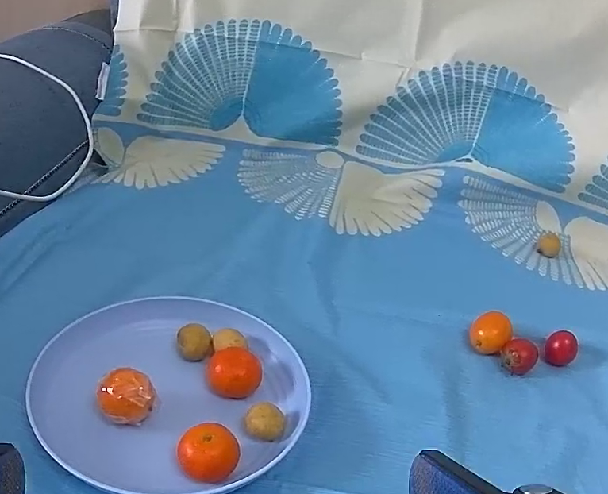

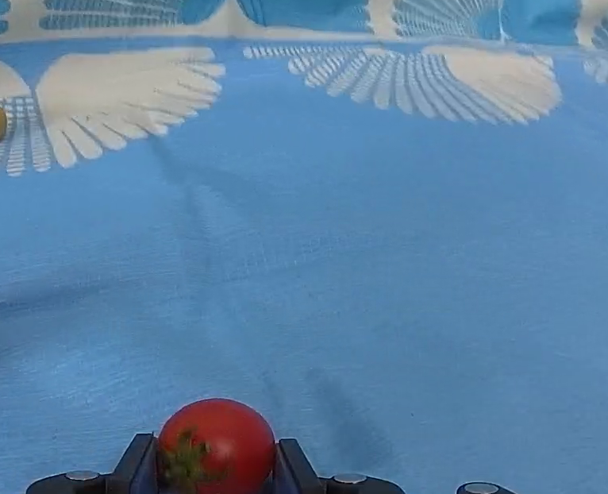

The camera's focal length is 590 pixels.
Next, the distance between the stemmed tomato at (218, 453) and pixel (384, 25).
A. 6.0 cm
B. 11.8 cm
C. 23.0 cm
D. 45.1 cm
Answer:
D
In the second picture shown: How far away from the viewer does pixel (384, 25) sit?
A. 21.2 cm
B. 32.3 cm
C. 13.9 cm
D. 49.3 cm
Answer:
D
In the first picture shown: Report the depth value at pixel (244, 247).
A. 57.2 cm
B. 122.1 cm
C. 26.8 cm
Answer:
A
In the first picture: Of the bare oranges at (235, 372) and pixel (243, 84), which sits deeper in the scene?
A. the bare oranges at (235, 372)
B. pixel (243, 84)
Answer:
B
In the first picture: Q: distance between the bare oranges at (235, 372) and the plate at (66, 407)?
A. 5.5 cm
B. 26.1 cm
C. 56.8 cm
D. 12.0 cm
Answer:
D
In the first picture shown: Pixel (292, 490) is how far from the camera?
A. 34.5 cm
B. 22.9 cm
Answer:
A
